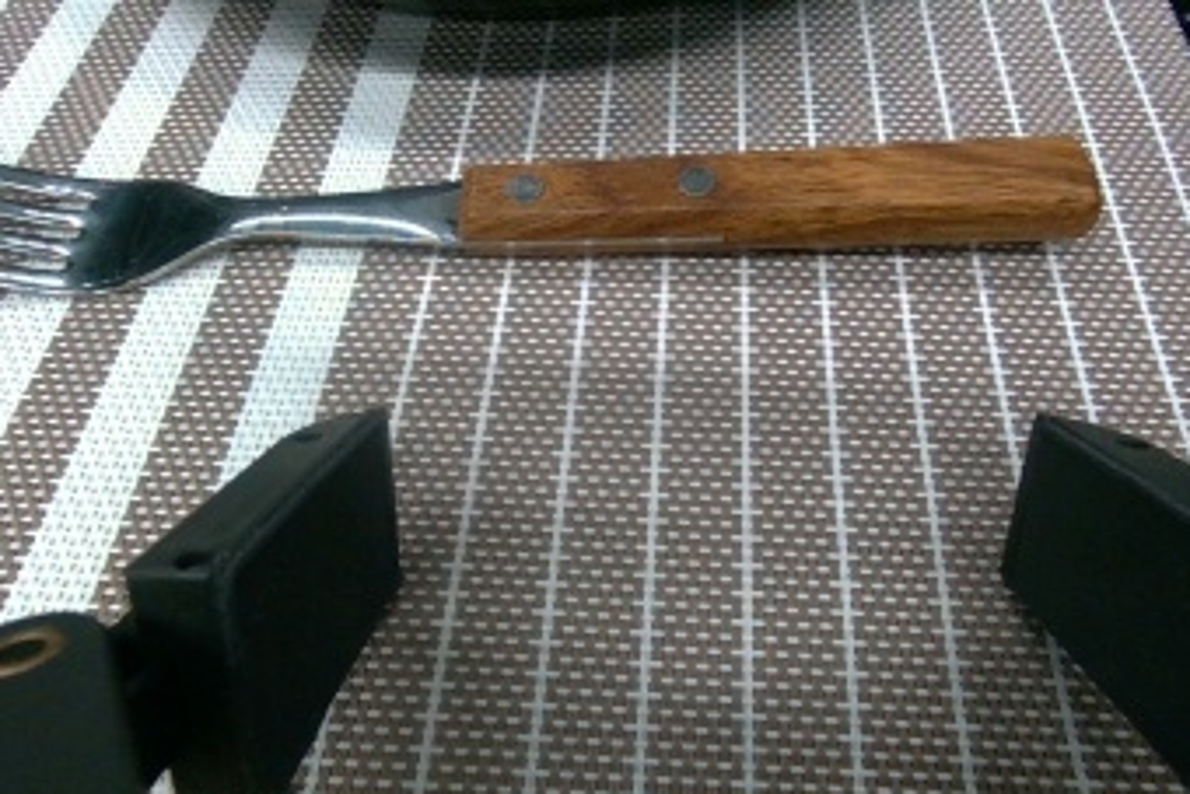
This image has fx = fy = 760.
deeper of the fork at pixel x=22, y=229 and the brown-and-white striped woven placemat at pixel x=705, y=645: the fork
